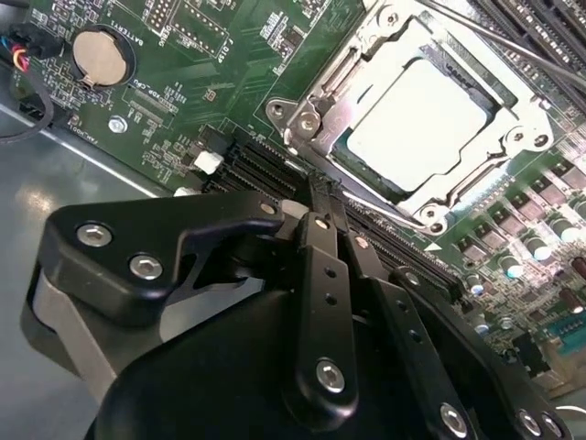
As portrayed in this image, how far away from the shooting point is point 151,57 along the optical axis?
5.51 inches

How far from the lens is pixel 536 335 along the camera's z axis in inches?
8.36

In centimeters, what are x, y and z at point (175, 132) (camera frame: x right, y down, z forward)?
(-5.0, -3.7, 15.6)

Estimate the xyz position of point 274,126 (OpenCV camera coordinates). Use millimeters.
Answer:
(-7, -38, 153)

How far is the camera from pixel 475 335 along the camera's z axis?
10.1 centimetres

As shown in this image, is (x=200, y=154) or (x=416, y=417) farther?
(x=200, y=154)

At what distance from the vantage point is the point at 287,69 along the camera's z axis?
0.458 feet

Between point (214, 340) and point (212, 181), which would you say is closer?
point (214, 340)

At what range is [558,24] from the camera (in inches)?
4.89

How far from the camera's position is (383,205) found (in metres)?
0.17

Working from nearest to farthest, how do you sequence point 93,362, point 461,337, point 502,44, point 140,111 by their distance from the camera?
point 93,362
point 461,337
point 502,44
point 140,111

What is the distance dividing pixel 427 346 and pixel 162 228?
0.07 metres

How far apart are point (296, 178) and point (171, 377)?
118 mm

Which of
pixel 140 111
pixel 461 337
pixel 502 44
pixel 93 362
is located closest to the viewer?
pixel 93 362

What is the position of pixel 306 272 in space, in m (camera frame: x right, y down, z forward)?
(0.004, 0.013, 0.088)

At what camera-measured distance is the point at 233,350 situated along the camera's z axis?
0.07 m

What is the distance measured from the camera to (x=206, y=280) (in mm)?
103

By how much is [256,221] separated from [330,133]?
0.196 ft

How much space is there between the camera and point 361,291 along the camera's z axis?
103 millimetres

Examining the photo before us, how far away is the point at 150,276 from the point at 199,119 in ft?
0.33

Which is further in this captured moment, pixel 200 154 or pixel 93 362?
pixel 200 154

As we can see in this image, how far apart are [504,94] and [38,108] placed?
0.607 feet

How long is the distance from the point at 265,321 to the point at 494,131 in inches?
4.72
